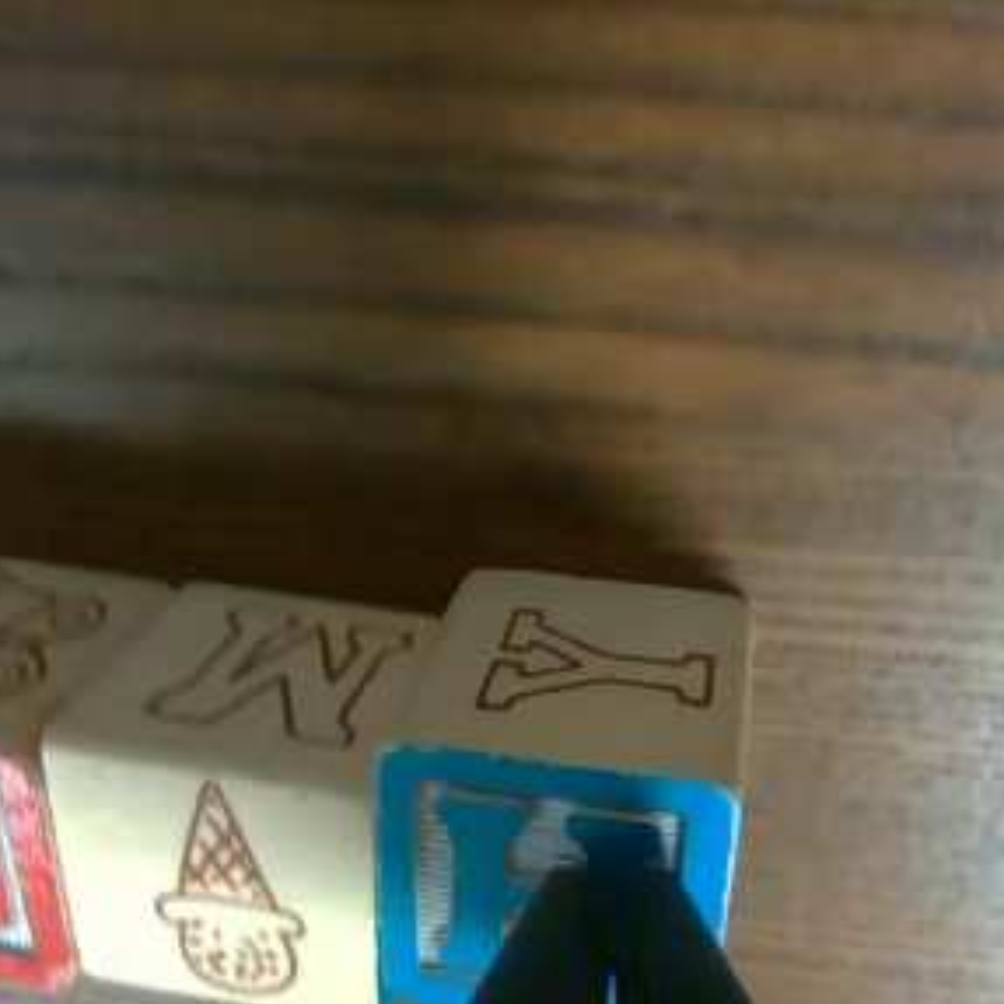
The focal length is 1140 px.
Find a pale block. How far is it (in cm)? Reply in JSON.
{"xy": [208, 757], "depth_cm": 9.4}
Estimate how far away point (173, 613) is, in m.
0.12
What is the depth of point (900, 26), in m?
0.09
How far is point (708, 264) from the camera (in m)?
0.10
